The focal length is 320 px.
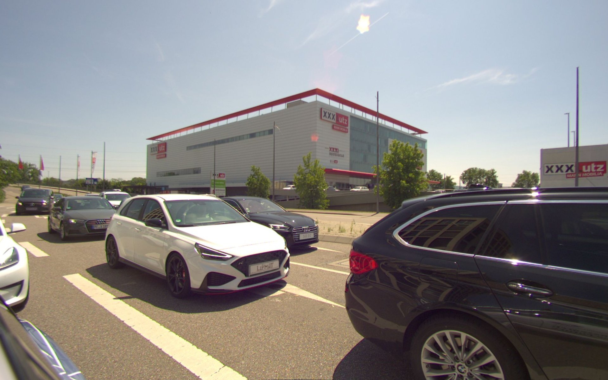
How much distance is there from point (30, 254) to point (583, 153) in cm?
3819

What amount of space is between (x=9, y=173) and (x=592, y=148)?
105 meters

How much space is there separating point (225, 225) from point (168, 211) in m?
0.97

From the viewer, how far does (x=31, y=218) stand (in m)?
20.1

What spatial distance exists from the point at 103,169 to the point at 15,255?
66604 mm

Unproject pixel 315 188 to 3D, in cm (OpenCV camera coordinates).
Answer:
(222, -8, 4231)

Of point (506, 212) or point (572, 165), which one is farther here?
point (572, 165)

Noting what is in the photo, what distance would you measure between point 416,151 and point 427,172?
2.79 m

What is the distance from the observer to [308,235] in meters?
7.77

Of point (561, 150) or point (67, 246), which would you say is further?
point (561, 150)

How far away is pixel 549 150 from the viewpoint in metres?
29.9

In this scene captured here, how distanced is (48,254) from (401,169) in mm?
30534

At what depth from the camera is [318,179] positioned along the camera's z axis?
4247cm

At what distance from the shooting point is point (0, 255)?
3797 mm

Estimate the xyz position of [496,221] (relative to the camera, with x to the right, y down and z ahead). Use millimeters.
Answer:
(1287, 208, 2060)

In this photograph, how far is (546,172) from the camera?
30096 millimetres

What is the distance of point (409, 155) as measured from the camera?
3405cm

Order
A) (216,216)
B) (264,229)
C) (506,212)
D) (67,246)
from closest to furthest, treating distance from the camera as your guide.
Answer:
(506,212)
(264,229)
(216,216)
(67,246)

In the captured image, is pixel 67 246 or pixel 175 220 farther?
pixel 67 246

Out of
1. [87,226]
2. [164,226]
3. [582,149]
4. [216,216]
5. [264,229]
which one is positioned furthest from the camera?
[582,149]

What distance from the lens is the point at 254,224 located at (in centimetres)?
554

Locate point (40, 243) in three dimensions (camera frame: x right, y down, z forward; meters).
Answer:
(-7.85, 1.61, 9.58)

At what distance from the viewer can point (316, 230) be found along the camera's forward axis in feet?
26.1
